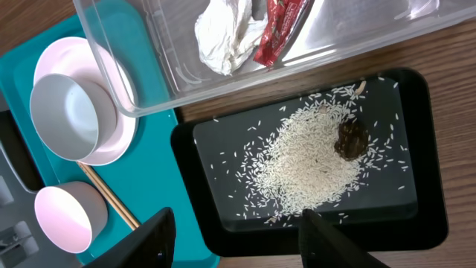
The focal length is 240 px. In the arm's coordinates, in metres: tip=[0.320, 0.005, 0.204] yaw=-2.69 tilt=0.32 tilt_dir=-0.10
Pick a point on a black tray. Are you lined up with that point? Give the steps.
Black tray: at (396, 222)
Spot straight below the gripper: (284, 118)
Gap right in the picture ≈ 0.138 m
Gap up in the picture ≈ -0.115 m
Picture right, in the arm's axes = (cos(yaw), sin(yaw)) = (cos(-2.69), sin(-2.69)) = (-0.900, -0.436)
Picture up, in the arm's axes = (-sin(yaw), cos(yaw)) = (0.436, -0.900)
Move = gap right × picture right + gap up × picture up = 0.138 × (-0.900, -0.436) + (-0.115) × (0.436, -0.900) = (-0.174, 0.043) m
Target = tip + move = (0.320, 0.005) + (-0.174, 0.043) = (0.146, 0.048) m
Distance to move = √((-0.174)² + 0.043²) = 0.179 m
Lined up (within 0.02 m)? 0.179 ≥ 0.02, so no
